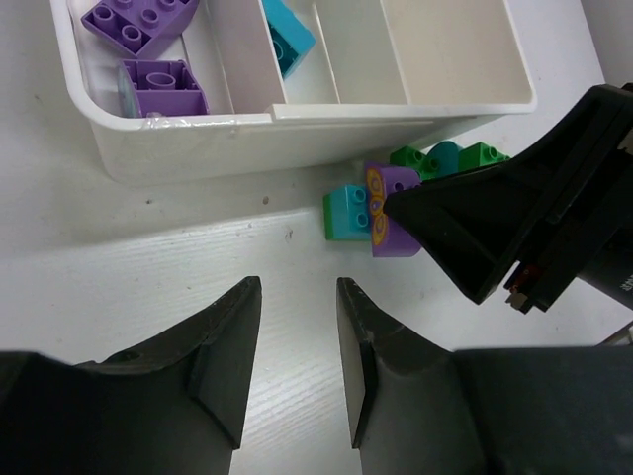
**From the camera's viewpoint, on which side of the purple studded plastic brick seen at (x=141, y=29) is the small teal brick seen at (x=346, y=205) not located: left or right?**
Left.

**If a vertical line swept across the image from right to left, which would it hit last: the small teal brick seen at (x=346, y=205) or the purple studded plastic brick seen at (x=141, y=29)?**
The purple studded plastic brick.

